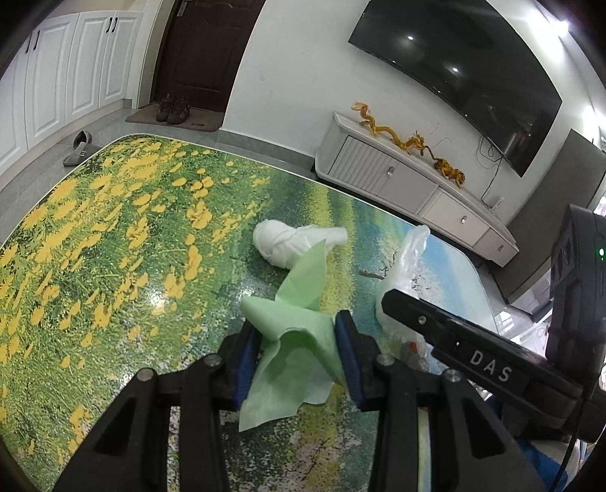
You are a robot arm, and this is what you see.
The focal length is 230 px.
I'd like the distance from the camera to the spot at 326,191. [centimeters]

28

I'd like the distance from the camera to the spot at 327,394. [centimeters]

12

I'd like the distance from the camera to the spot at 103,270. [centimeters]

12

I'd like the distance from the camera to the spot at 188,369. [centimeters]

7

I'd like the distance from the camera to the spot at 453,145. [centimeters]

113

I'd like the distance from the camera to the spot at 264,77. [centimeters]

99

